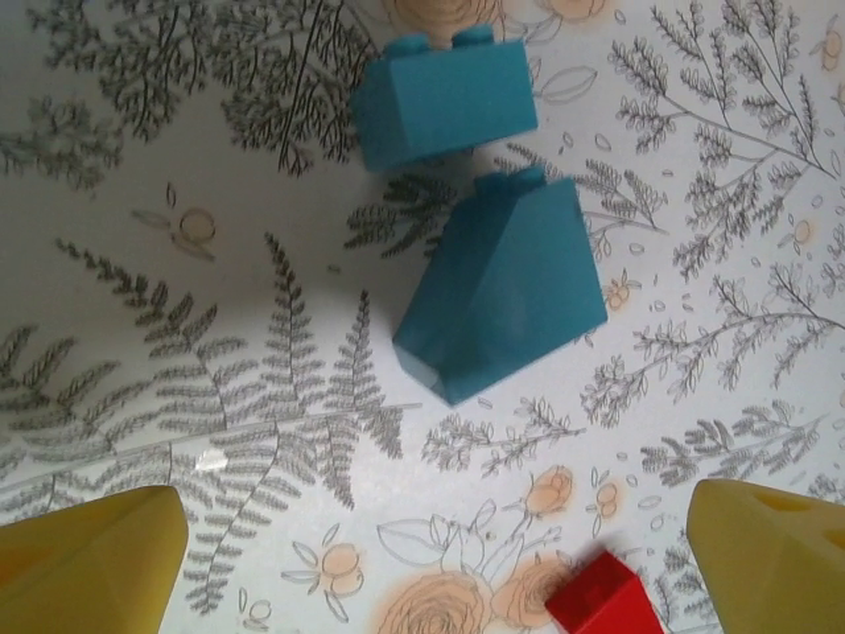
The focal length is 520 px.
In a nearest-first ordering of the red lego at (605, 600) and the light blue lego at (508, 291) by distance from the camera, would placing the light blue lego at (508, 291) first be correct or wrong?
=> Correct.
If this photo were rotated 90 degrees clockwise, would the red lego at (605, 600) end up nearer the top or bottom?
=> Bottom.
